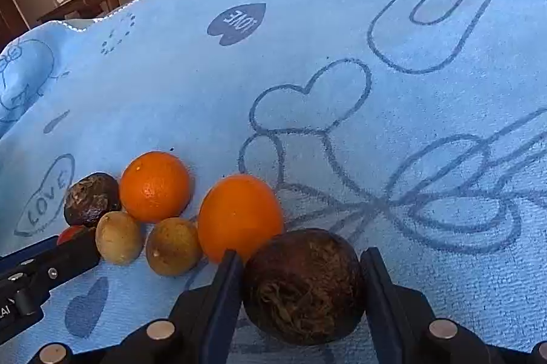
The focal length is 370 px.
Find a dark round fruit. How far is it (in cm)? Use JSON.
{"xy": [303, 289], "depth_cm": 10.0}
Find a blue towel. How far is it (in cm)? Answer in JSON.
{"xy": [441, 93], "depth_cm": 19.2}
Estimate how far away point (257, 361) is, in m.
0.126
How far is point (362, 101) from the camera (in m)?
0.205
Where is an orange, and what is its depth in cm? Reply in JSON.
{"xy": [239, 216], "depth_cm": 14.3}
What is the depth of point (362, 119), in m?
0.196
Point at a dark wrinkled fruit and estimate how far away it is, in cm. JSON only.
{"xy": [91, 197], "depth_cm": 19.7}
